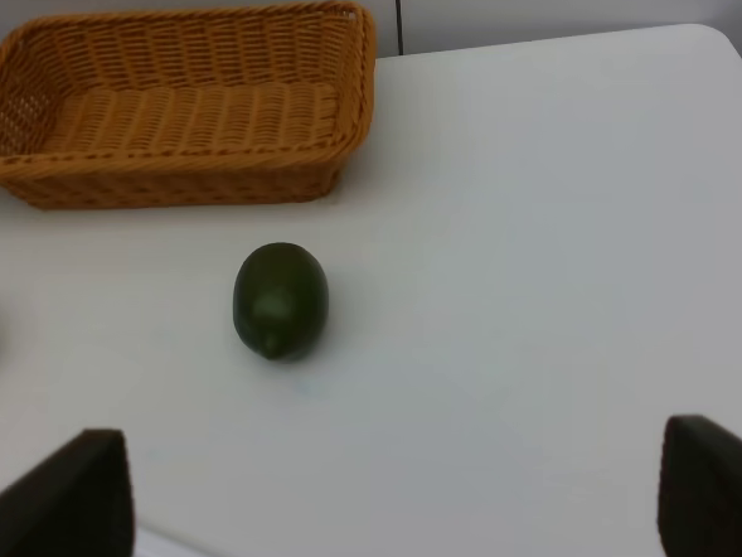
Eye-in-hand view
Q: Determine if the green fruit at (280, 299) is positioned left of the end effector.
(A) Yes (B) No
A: (A) Yes
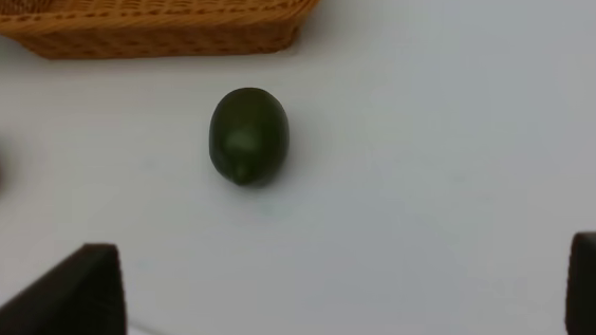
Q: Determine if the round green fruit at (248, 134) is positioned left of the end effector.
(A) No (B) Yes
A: (B) Yes
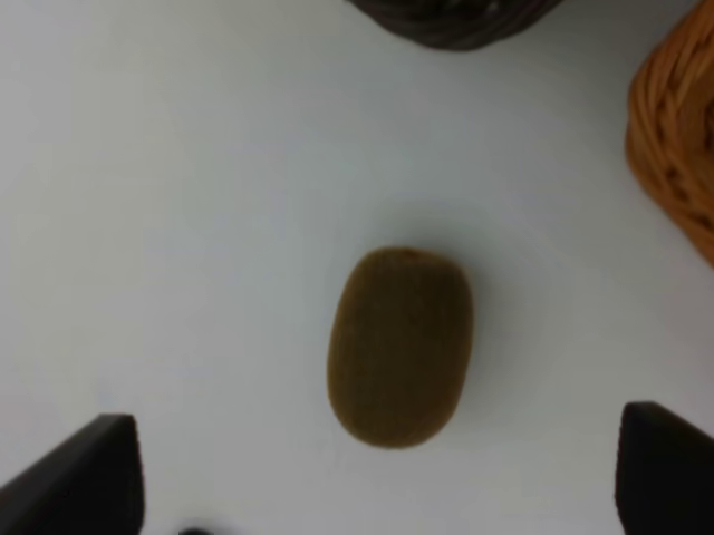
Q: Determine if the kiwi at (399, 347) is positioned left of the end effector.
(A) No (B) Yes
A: (A) No
